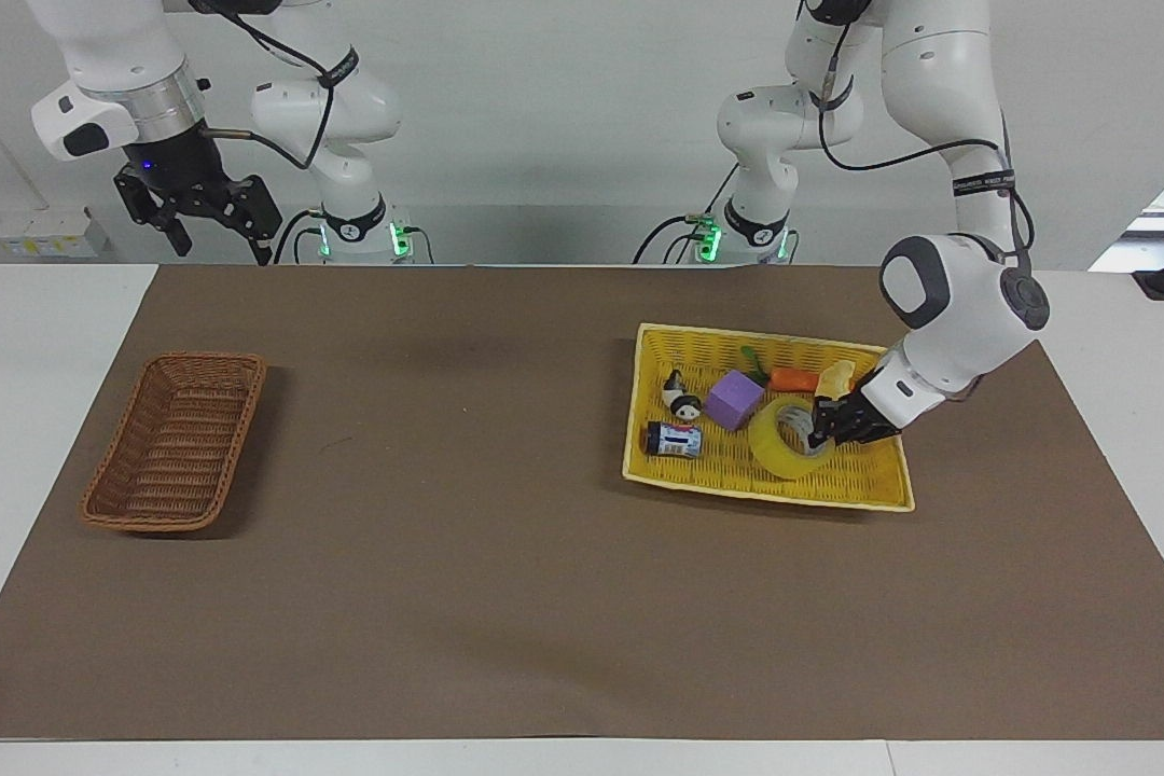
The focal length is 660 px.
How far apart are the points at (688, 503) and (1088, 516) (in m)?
0.583
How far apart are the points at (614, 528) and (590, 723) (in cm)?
25.5
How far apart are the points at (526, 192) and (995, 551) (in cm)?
140.6
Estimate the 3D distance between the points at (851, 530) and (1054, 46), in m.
1.407
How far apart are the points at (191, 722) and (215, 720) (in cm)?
2.8
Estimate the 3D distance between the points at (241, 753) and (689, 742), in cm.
52.2
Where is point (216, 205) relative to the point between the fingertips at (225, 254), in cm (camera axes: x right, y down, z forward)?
2.6, -3.3, -7.4
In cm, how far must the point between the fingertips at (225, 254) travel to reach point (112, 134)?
18.8
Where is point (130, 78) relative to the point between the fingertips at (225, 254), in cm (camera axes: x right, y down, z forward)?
2.3, -9.6, -20.2
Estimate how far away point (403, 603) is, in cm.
87.3
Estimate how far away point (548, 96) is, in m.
1.640
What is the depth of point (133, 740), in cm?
77.4
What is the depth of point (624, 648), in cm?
84.2
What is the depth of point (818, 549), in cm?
92.0
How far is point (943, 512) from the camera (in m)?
0.959
